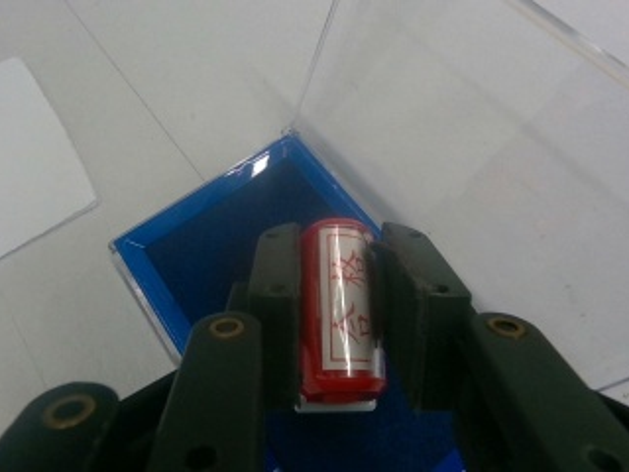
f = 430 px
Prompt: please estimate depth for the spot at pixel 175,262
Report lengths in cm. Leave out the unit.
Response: 15.3

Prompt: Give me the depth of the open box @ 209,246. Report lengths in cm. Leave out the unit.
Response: 15.6

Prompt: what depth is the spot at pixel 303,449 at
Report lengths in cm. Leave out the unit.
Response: 13.0

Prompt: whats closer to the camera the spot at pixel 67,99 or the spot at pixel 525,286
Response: spot at pixel 525,286

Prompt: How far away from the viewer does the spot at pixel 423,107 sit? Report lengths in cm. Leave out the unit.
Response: 20.3

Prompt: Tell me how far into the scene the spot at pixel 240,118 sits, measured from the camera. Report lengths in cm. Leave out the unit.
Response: 19.9

